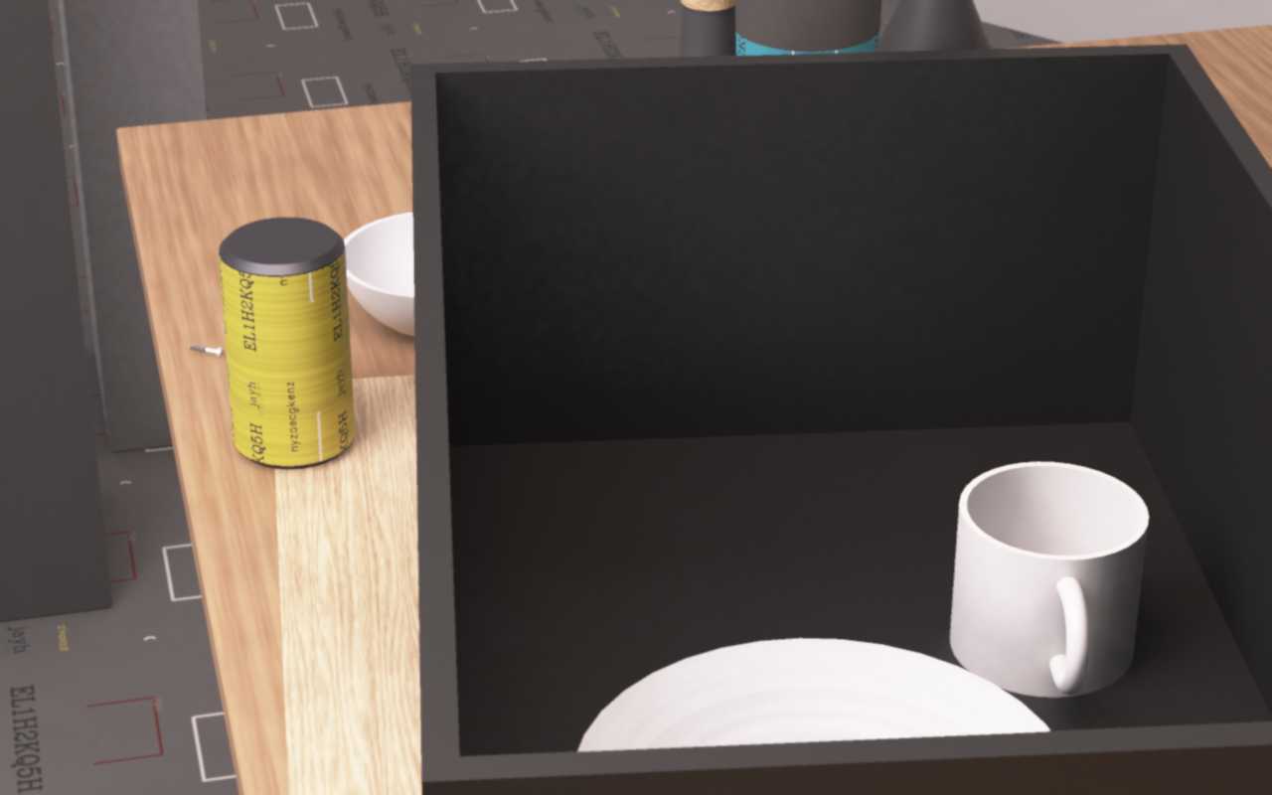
Query: What's the distance to the mug near x=1046, y=598 from the camera position (centimetres)? A rough figure will do. Spell it out.
Result: one hundred twenty-five centimetres
Query: I want to know how far the surface at x=457, y=543 is from the camera. Report lengths in centimetres. A rough figure will do. Spell it out.
Result: one hundred thirty-nine centimetres
Query: I'd like to know the distance between the can near x=287, y=342 and the mug near x=1046, y=598. Report lengths in centimetres. A rough figure will do. Spell it out.
Result: forty-two centimetres
Query: What's the range from the camera to the can near x=287, y=342 (centimetres)? A rough figure will do. Spell it out.
Result: one hundred forty-two centimetres
Query: What's the distance between the surface at x=1172, y=451 and the surface at x=607, y=625 (centimetres)? A rough figure will do. Spell it out.
Result: thirty-two centimetres
Query: What's nearer the camera in this picture, the surface at x=171, y=627 or the surface at x=1172, y=451?
Result: the surface at x=1172, y=451
Query: Length of the straight line joining the surface at x=457, y=543 and the surface at x=171, y=627 (centimetres)? A rough figure will do. Spell it out.
Result: one hundred forty-seven centimetres
